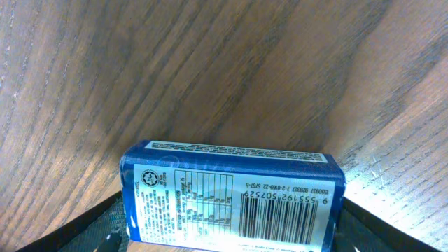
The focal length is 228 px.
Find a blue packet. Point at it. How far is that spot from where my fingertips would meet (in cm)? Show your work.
Where the fingertips would meet: at (221, 208), depth ≈ 9.5 cm
Blue packet: at (231, 192), depth ≈ 7.6 cm
Ahead = object depth − fingertip depth = 7.6 − 9.5 = -1.9 cm
Right of the fingertips ≈ 0.3 cm
Down from the fingertips ≈ -1.2 cm
Straight-line distance = √(ahead² + right² + down²) = √((-1.9)² + 0.3² + (-1.2)²) = 2.3 cm
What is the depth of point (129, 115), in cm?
9.9
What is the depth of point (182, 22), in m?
0.08
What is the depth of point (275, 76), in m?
0.09
